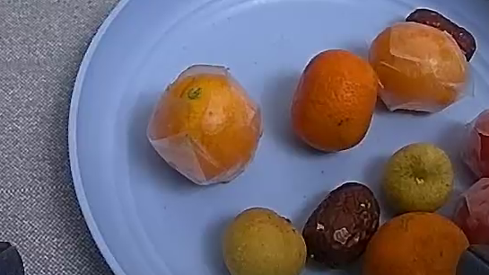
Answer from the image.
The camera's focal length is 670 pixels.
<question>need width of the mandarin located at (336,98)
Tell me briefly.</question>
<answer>The mandarin located at (336,98): about 0.03 m.</answer>
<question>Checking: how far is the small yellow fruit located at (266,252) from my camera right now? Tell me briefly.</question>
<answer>Somewhere near 0.21 m.</answer>
